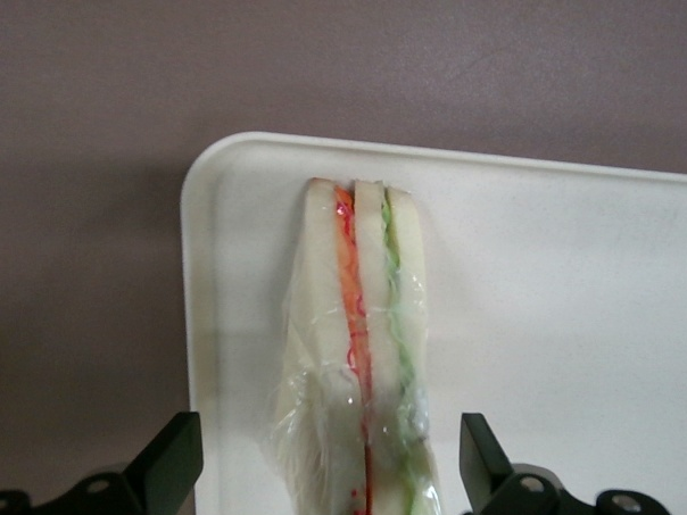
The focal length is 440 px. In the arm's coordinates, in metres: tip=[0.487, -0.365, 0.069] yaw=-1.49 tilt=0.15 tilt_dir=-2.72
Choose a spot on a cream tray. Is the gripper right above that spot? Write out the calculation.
Cream tray: pixel (570, 318)
Where the gripper would land: (334, 419)
Gap right in the picture ≈ 0.123 m
Gap up in the picture ≈ 0.008 m
Picture right, in the arm's axes = (cos(yaw), sin(yaw)) = (cos(-1.49), sin(-1.49)) = (0.081, -0.997)
Picture up, in the arm's axes = (-sin(yaw), cos(yaw)) = (0.997, 0.081)
Move = gap right * picture right + gap up * picture up = 0.123 * (0.081, -0.997) + 0.008 * (0.997, 0.081) = (0.018, -0.122) m
Target = tip + move = (0.487, -0.365) + (0.018, -0.122) = (0.505, -0.487) m
Distance to move = sqrt(0.018^2 + (-0.122)^2) = 0.123 m
Lined up (within 0.02 m)? 0.123 >= 0.02, so no
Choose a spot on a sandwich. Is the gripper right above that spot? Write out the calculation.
Sandwich: pixel (357, 341)
Where the gripper would land: (334, 419)
Gap right in the picture ≈ 0.010 m
Gap up in the picture ≈ 0.026 m
Picture right, in the arm's axes = (cos(yaw), sin(yaw)) = (cos(-1.49), sin(-1.49)) = (0.081, -0.997)
Picture up, in the arm's axes = (-sin(yaw), cos(yaw)) = (0.997, 0.081)
Move = gap right * picture right + gap up * picture up = 0.010 * (0.081, -0.997) + 0.026 * (0.997, 0.081) = (0.027, -0.008) m
Target = tip + move = (0.487, -0.365) + (0.027, -0.008) = (0.514, -0.373) m
Distance to move = sqrt(0.027^2 + (-0.008)^2) = 0.028 m
Lined up (within 0.02 m)? 0.028 >= 0.02, so no
